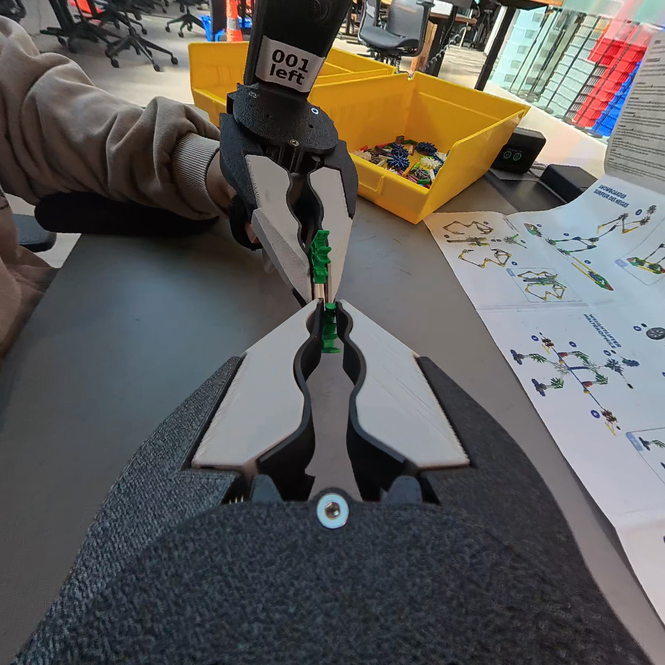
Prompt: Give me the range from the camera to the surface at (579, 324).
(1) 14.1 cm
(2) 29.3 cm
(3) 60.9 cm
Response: 2

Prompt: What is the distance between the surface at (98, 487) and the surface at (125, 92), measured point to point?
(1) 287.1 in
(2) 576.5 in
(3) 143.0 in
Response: 3

